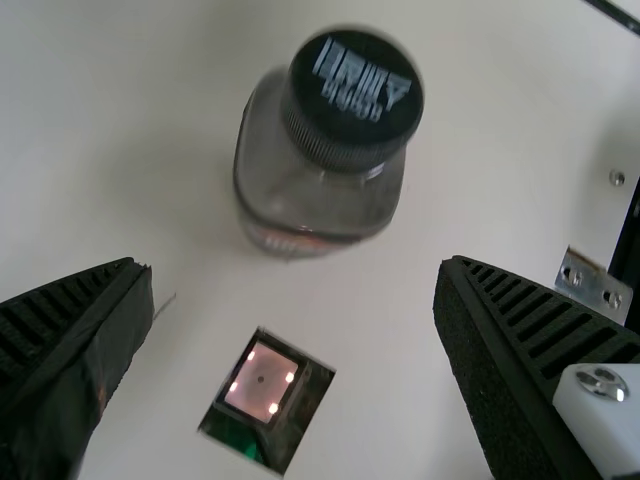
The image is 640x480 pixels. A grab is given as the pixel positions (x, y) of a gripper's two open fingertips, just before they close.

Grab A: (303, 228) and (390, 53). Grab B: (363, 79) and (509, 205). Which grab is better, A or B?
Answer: A

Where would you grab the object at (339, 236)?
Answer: [[242, 82], [420, 181]]

